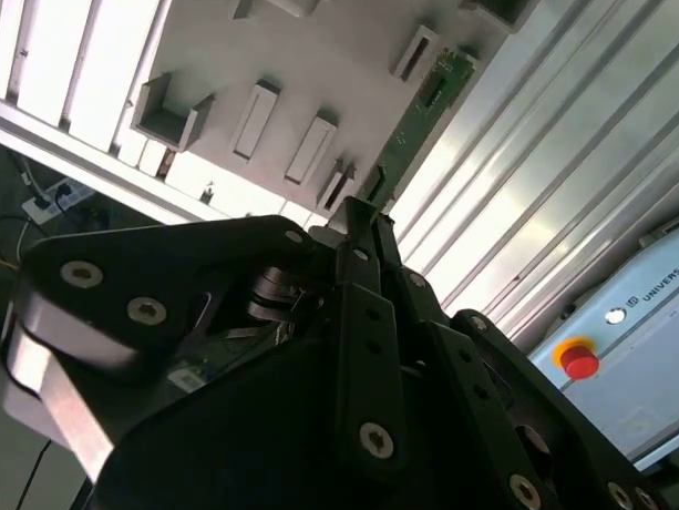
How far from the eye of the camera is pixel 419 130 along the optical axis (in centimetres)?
16.0

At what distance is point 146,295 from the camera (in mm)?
74

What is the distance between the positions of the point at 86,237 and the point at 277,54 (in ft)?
0.852

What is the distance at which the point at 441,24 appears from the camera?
29.2 centimetres

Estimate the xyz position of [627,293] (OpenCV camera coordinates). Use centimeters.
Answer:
(24.0, 3.2, 36.6)

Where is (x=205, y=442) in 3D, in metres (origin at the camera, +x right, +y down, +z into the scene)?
(-0.018, 0.026, 0.059)

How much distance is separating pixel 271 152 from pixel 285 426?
0.292m

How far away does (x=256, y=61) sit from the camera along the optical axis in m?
0.303

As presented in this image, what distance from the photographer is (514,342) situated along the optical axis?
0.445 meters

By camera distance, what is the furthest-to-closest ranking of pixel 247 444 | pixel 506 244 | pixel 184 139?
pixel 506 244
pixel 184 139
pixel 247 444

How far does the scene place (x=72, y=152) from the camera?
1.135 feet

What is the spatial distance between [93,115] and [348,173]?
0.201 metres

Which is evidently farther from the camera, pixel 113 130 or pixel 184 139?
pixel 113 130

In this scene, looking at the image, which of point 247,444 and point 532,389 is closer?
point 247,444

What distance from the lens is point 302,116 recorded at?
322 millimetres

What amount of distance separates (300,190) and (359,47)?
0.114 metres

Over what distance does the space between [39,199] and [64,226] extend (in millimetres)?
101

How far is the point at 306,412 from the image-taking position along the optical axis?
71 millimetres

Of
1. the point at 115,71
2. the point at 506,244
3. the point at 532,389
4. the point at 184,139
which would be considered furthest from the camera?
the point at 506,244

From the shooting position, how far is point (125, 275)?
2.97 inches

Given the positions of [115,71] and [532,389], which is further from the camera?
[115,71]

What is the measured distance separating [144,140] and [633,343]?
456 millimetres

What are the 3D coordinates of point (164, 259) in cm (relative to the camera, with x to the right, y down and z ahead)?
(-3.4, 0.1, 8.4)
